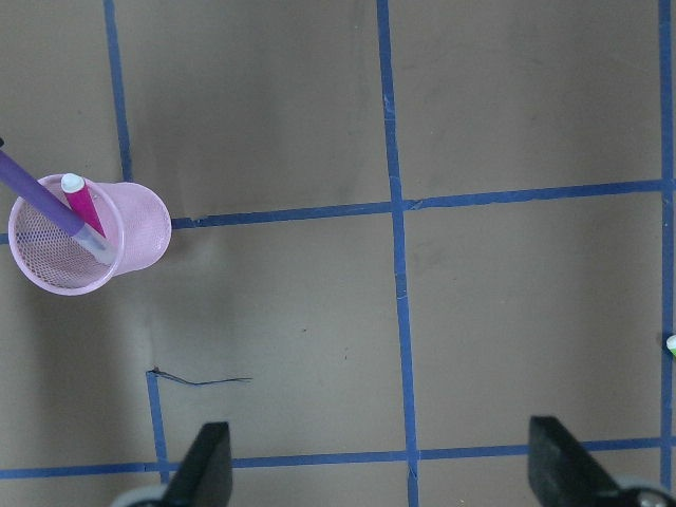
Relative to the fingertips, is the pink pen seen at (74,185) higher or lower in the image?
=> Higher
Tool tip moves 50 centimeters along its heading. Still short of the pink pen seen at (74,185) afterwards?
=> No
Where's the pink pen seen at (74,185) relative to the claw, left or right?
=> Left
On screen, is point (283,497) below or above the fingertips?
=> Below
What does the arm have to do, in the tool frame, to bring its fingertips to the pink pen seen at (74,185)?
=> Left 20.1 centimeters / up 8.5 centimeters / forward 19.8 centimeters
